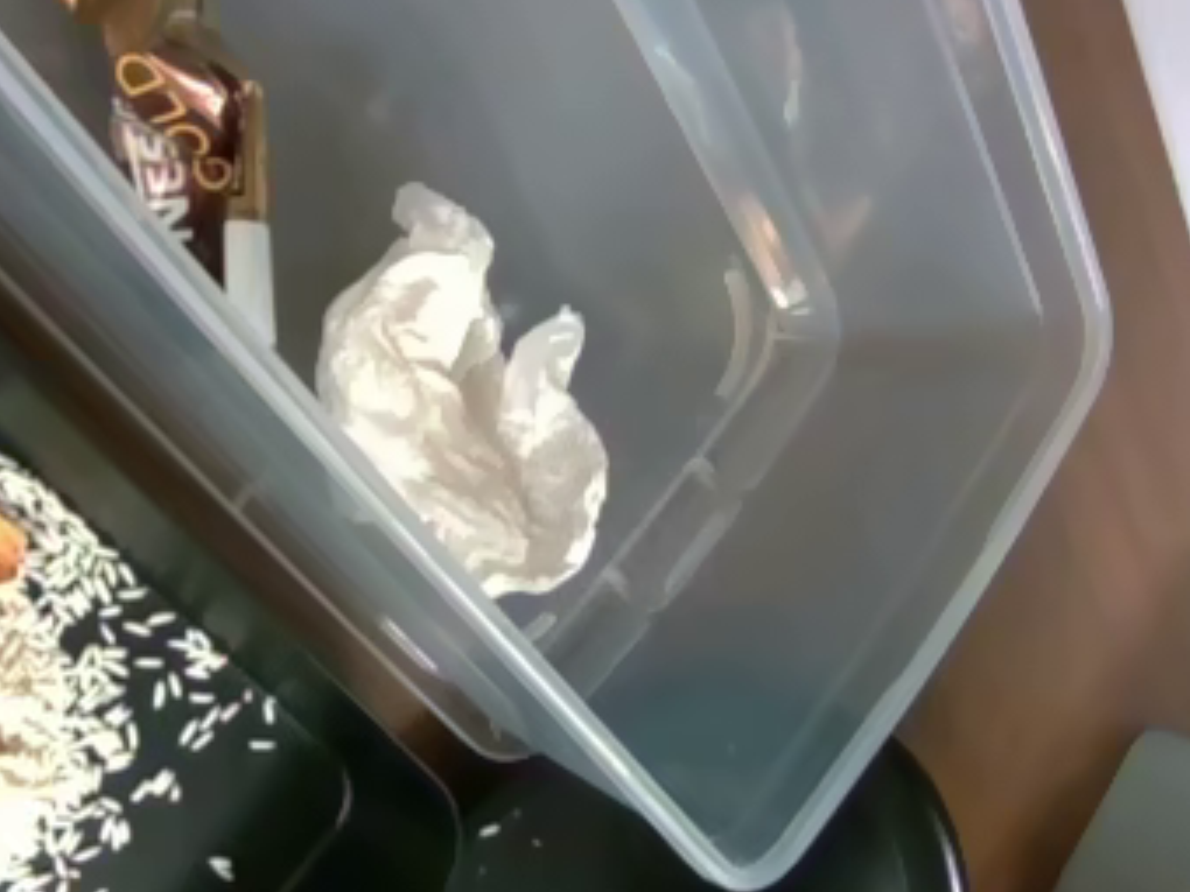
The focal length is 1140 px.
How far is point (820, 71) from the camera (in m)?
0.299
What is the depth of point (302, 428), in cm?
16.7
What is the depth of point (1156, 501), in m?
0.560
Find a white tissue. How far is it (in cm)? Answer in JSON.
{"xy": [456, 383], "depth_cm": 25.2}
